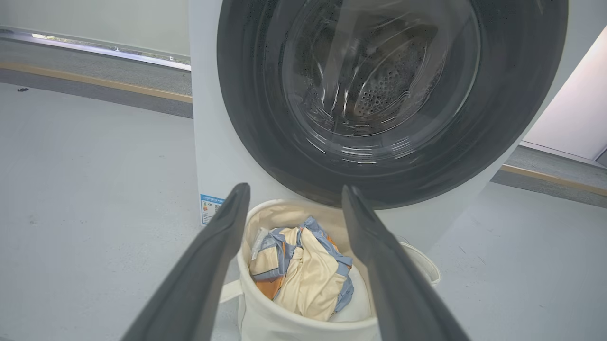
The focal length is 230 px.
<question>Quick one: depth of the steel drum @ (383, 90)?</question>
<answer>43.3 cm</answer>
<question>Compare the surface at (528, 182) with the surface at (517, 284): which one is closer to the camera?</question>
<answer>the surface at (517, 284)</answer>
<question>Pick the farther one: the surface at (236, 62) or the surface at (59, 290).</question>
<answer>the surface at (59, 290)</answer>
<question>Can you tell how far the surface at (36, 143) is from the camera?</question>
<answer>82.3 cm</answer>
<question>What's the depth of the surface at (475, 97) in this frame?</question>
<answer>35.8 cm</answer>
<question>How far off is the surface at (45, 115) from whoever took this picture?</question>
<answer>98.4 cm</answer>
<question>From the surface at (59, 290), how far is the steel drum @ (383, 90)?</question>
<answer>77.3 cm</answer>
